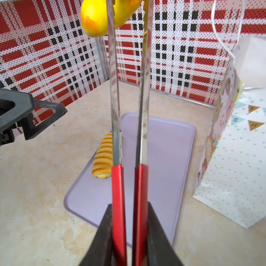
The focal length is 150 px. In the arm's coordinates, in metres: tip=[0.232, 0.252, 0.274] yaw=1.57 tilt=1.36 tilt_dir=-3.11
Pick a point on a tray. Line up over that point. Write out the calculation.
Tray: pixel (164, 150)
Where the gripper would land: (127, 214)
Offset right in the picture ≈ 0.083 m
Offset up in the picture ≈ 0.273 m
Picture right, in the arm's axes = (cos(yaw), sin(yaw)) = (cos(1.57), sin(1.57)) = (0.001, 1.000)
Picture up, in the arm's axes = (-sin(yaw), cos(yaw)) = (-1.000, 0.001)
Move = offset right × picture right + offset up × picture up = 0.083 × (0.001, 1.000) + 0.273 × (-1.000, 0.001) = (-0.273, 0.083) m
Goal = tip + move = (0.232, 0.252) + (-0.273, 0.083) = (-0.041, 0.335) m
Length of the move = √((-0.273)² + 0.083²) = 0.285 m
Lined up to begin with (within 0.02 m)? 0.285 ≥ 0.02, so no
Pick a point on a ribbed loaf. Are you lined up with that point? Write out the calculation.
Ribbed loaf: pixel (103, 156)
Where the gripper would land: (127, 214)
Offset right in the picture ≈ -0.090 m
Offset up in the picture ≈ 0.233 m
Picture right, in the arm's axes = (cos(yaw), sin(yaw)) = (cos(1.57), sin(1.57)) = (0.001, 1.000)
Picture up, in the arm's axes = (-sin(yaw), cos(yaw)) = (-1.000, 0.001)
Move = offset right × picture right + offset up × picture up = -0.090 × (0.001, 1.000) + 0.233 × (-1.000, 0.001) = (-0.233, -0.090) m
Goal = tip + move = (0.232, 0.252) + (-0.233, -0.090) = (-0.001, 0.162) m
Length of the move = √((-0.233)² + (-0.090)²) = 0.250 m
Lined up (within 0.02 m)? 0.250 ≥ 0.02, so no
